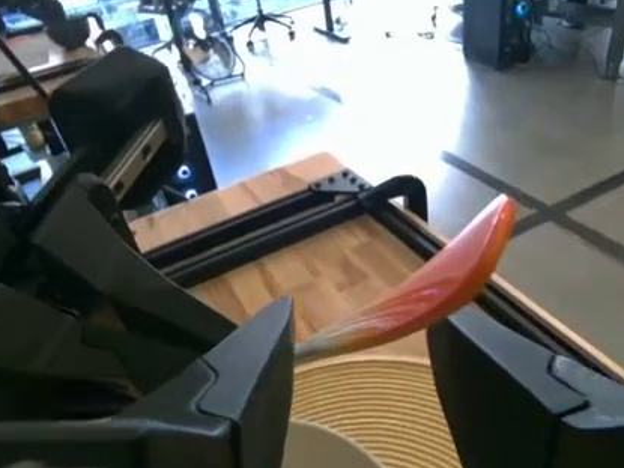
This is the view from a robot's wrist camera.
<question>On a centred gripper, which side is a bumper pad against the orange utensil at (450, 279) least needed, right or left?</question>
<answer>left</answer>
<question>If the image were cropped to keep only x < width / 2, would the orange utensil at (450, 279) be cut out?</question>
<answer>yes</answer>
